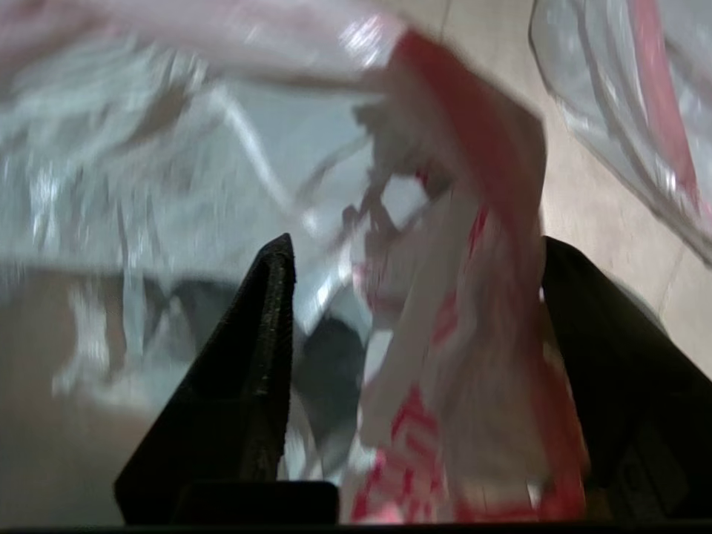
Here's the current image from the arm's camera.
The depth at the spot at (693, 138) is 39.7 cm.
From the viewpoint of this photo, the spot at (554, 199) is 49.4 cm away.
Along the camera's viewing axis, the spot at (653, 262) is 48.0 cm out.
